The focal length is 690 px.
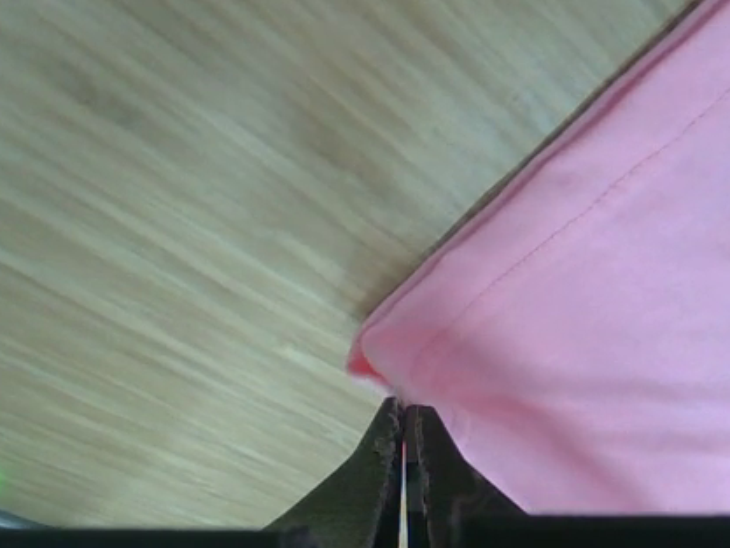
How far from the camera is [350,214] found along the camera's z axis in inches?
6.65

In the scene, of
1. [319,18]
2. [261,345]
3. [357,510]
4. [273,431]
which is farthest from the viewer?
[273,431]

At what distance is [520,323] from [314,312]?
5.7 centimetres

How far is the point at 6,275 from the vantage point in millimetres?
178

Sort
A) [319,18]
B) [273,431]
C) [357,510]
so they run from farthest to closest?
[273,431]
[319,18]
[357,510]

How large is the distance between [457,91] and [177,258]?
0.260ft

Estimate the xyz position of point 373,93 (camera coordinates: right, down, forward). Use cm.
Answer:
(0.2, -3.8, 15.2)

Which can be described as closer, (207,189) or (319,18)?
(319,18)

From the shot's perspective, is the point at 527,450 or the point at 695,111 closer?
the point at 695,111

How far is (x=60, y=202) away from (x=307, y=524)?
11.5 centimetres

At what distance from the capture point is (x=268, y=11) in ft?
0.466

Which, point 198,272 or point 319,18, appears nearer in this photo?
point 319,18

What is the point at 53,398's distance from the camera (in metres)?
0.204

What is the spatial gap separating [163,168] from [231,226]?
0.066 feet

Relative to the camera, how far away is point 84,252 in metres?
0.174

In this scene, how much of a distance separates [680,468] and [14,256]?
0.700ft

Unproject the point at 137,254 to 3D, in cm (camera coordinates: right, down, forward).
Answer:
(-5.6, -0.4, 17.5)

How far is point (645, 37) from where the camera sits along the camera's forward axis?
145 mm

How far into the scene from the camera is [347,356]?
0.196 m

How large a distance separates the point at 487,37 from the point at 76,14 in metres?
0.081

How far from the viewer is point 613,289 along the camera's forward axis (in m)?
0.183

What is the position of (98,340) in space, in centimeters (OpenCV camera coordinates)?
(-7.2, 1.8, 19.1)

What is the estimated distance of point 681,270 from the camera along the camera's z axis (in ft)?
0.590
